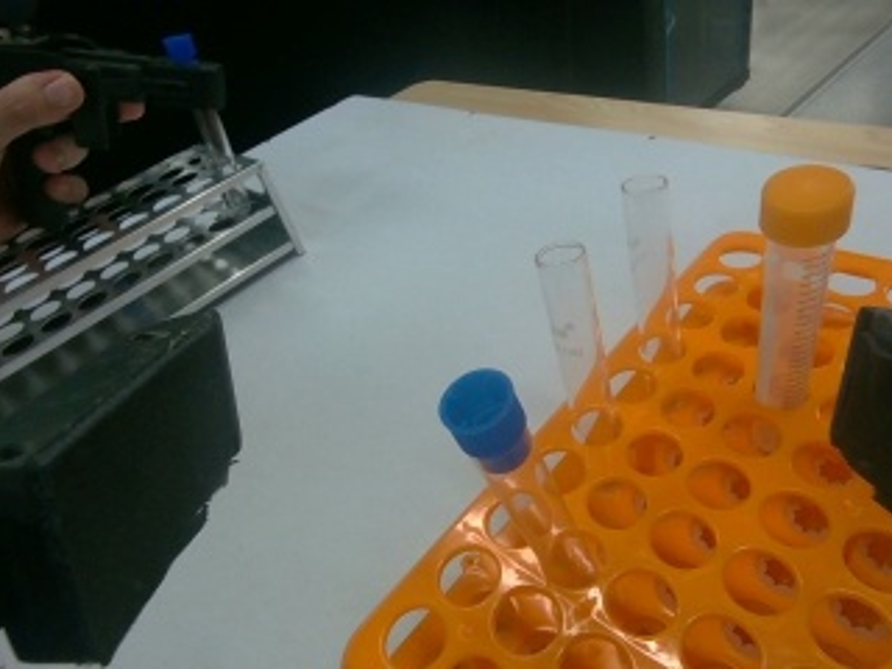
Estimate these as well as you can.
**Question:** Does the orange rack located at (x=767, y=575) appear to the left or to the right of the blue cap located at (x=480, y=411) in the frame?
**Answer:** right

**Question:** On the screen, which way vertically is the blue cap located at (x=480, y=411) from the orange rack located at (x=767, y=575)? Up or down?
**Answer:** up

